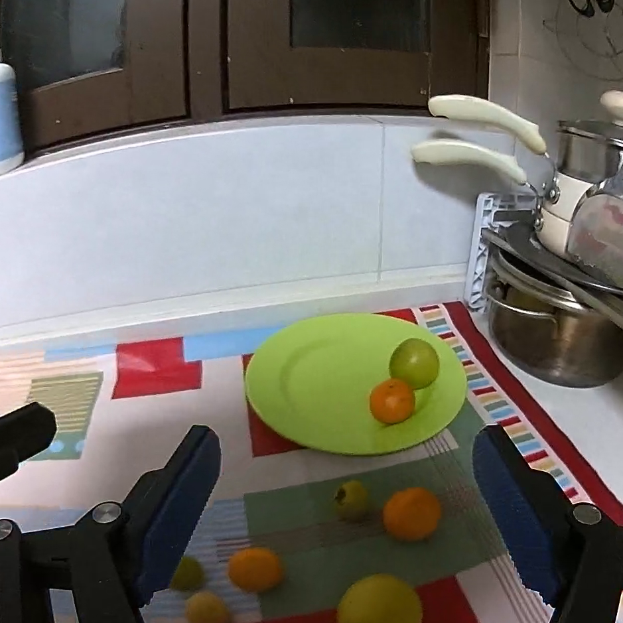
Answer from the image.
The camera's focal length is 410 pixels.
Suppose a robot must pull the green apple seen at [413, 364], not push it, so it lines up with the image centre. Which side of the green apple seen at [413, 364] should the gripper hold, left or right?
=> Left
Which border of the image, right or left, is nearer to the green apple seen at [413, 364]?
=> Right
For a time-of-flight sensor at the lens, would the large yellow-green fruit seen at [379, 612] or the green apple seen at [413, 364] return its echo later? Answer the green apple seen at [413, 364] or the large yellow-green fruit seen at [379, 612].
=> The green apple
